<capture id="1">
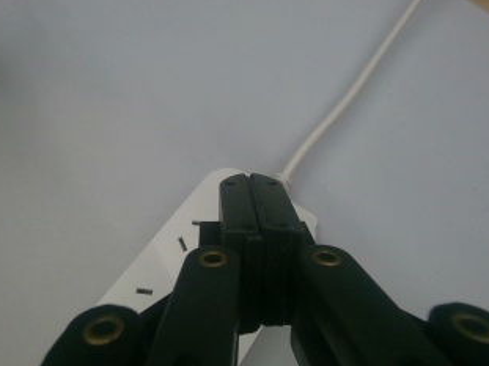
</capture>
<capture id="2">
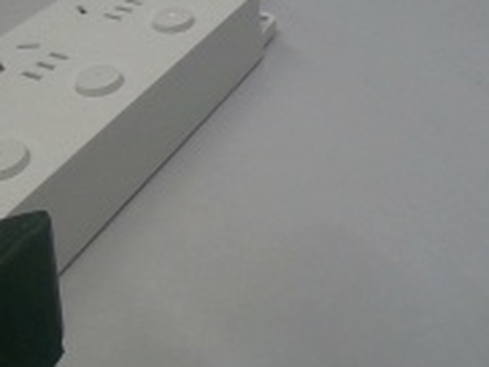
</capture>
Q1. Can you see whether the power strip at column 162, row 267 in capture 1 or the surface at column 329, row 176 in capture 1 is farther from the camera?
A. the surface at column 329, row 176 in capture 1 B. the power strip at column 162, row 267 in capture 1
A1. A.

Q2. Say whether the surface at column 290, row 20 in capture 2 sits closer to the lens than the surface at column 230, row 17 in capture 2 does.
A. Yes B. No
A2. B.

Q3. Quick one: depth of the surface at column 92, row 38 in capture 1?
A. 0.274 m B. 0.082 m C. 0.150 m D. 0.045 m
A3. A.

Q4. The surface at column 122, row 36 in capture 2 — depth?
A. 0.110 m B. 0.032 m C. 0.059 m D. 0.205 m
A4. D.

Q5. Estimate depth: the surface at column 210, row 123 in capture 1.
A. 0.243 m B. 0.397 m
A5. A.

